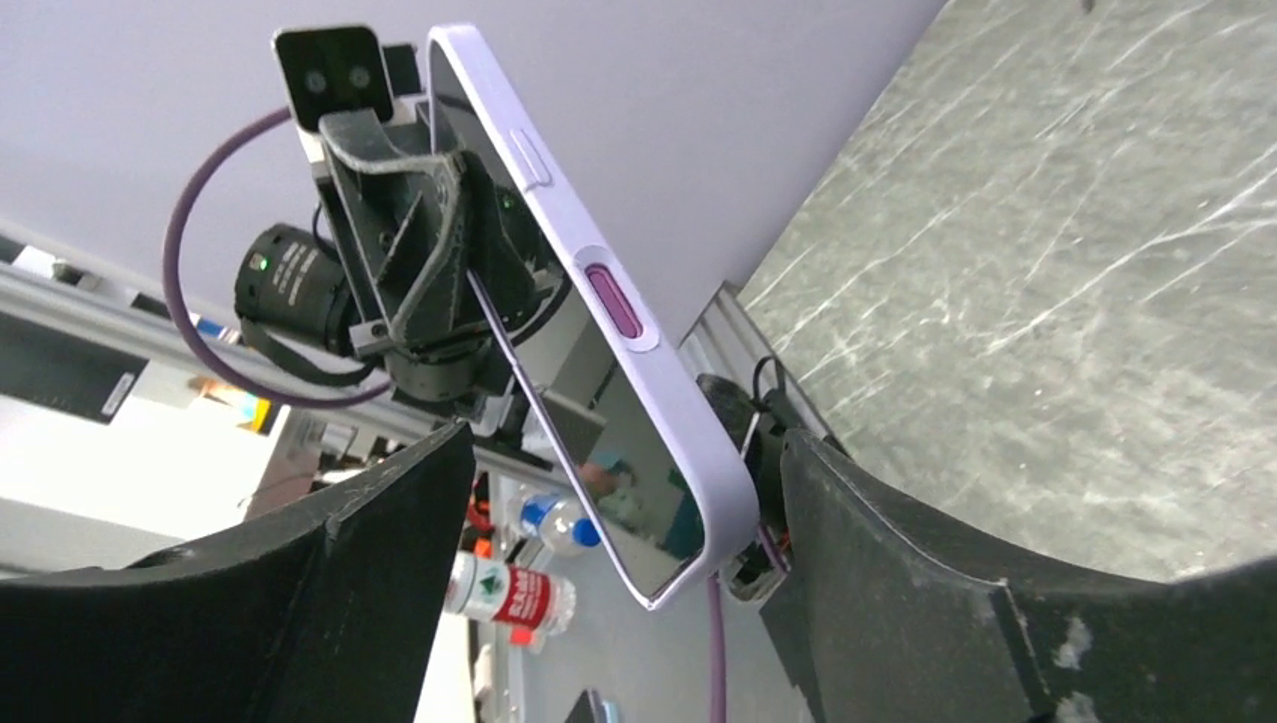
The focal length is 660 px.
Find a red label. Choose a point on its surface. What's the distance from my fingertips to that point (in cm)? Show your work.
Where the fingertips would meet: pixel (625, 440), depth ≈ 14.9 cm
Red label: pixel (524, 606), depth ≈ 70.8 cm
Forward = object depth - fingertip depth = 70.8 - 14.9 = 55.9 cm
Right of the fingertips ≈ -13.1 cm
Down from the fingertips ≈ 25.0 cm
Distance = √(forward² + right² + down²) = √(55.9² + (-13.1)² + 25.0²) = 62.6 cm
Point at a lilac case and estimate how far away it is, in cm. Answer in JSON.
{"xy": [707, 458], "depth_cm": 11.0}
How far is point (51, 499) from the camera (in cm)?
257.0
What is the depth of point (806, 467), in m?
0.126
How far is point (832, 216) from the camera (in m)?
0.624
